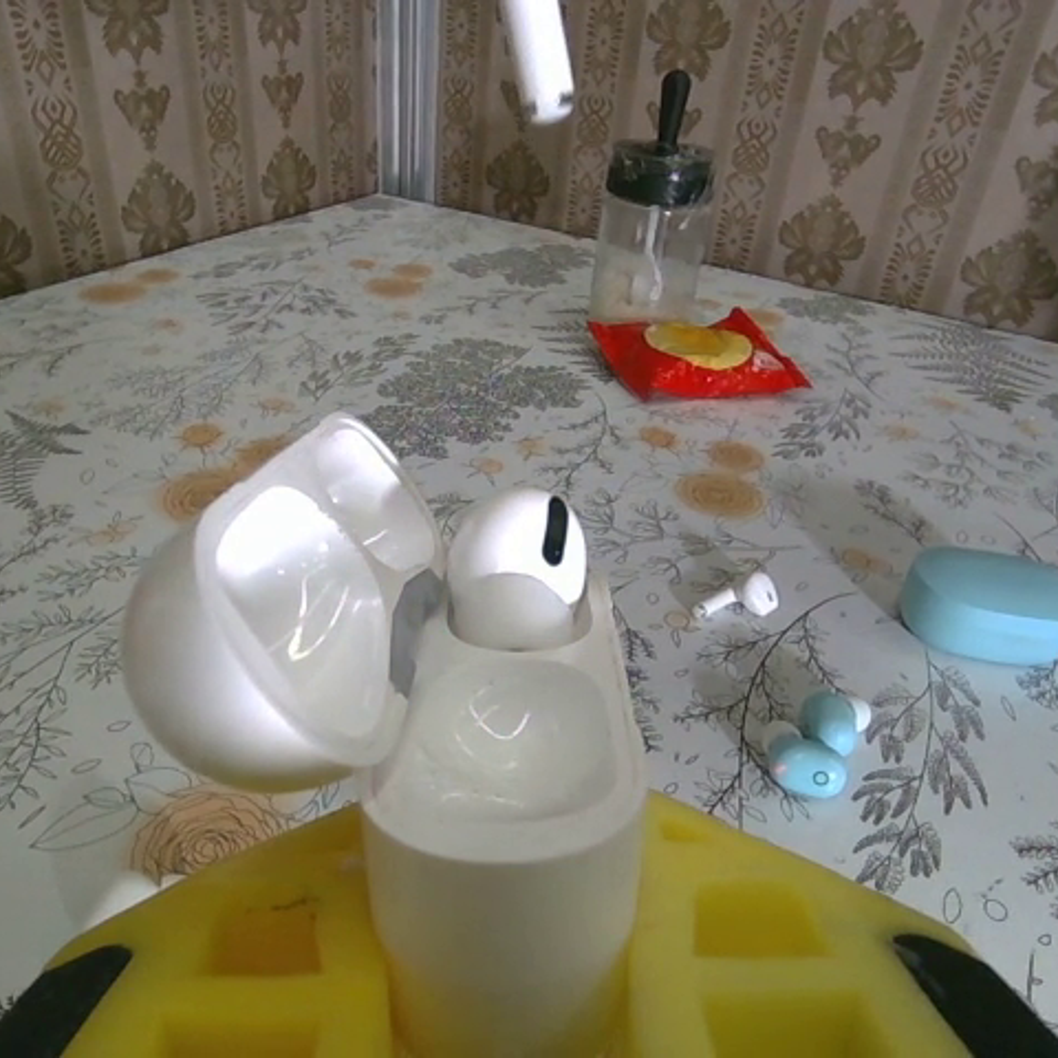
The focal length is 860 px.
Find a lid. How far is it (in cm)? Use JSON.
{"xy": [270, 629], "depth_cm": 6.8}
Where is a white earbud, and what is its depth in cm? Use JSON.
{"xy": [759, 596], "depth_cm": 31.2}
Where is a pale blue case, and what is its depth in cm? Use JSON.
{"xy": [975, 605], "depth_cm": 29.0}
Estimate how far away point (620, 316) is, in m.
0.530
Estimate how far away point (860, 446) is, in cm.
43.7
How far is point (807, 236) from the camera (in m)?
0.695
